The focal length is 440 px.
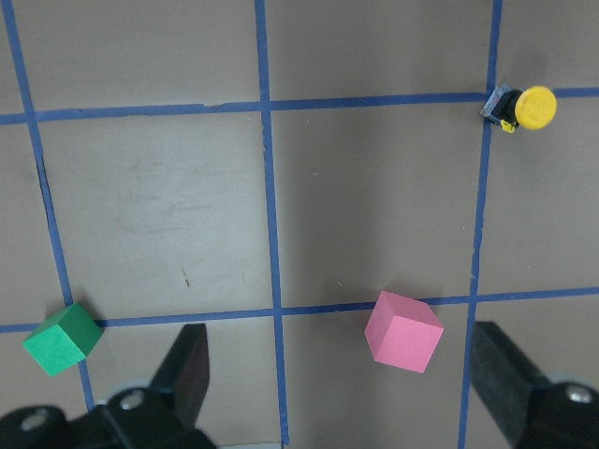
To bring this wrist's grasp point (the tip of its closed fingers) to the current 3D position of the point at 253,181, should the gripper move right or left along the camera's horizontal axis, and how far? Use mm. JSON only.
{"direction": "left", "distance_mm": 70}

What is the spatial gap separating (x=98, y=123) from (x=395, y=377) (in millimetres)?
459

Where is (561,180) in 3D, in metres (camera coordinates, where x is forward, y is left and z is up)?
(0.500, -0.291, 0.050)

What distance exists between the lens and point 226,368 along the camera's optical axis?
542 mm

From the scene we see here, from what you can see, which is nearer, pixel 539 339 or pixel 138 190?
pixel 138 190

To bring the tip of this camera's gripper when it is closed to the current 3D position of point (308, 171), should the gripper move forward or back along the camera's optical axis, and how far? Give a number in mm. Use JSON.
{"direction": "forward", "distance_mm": 319}

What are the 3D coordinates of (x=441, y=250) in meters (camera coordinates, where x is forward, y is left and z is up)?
(0.515, -0.158, -0.031)

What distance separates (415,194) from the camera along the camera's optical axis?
49.3cm

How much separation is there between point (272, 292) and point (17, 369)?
1.057ft

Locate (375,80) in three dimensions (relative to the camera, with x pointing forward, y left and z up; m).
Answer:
(0.455, -0.071, 0.148)

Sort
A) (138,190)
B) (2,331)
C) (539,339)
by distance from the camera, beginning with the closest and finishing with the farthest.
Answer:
(138,190) → (2,331) → (539,339)

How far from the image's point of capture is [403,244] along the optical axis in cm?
51.0

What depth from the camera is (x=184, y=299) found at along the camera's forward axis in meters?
0.512

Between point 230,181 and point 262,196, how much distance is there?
0.038 metres

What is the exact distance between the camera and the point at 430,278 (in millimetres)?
524

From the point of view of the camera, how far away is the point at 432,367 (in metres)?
0.561

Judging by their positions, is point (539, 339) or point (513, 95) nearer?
point (513, 95)

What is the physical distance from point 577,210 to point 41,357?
62.0 centimetres

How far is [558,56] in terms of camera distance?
0.460m

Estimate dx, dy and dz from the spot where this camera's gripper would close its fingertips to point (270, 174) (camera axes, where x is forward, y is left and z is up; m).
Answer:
(0.317, 0.052, 0.092)

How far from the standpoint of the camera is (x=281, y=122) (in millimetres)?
461

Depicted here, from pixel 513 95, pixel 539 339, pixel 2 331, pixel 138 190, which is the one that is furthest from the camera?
pixel 539 339

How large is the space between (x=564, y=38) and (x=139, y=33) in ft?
1.425

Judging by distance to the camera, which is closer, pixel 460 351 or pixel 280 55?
pixel 280 55

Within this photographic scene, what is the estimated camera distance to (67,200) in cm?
47.0

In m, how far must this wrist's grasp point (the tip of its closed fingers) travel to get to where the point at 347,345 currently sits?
0.403

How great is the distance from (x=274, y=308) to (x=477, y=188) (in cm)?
27.3
